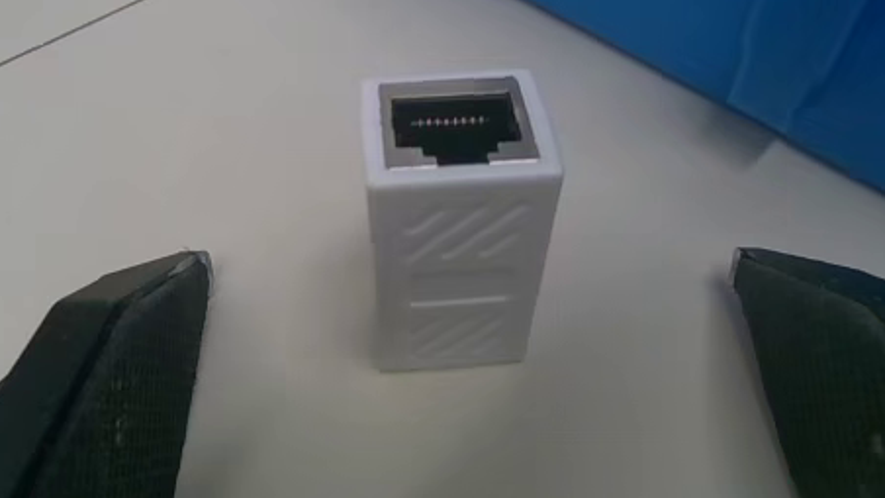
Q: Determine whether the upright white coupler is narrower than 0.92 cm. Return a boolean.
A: False
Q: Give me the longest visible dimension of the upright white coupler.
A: 3.7 cm.
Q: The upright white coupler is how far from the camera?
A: 8.2 cm.
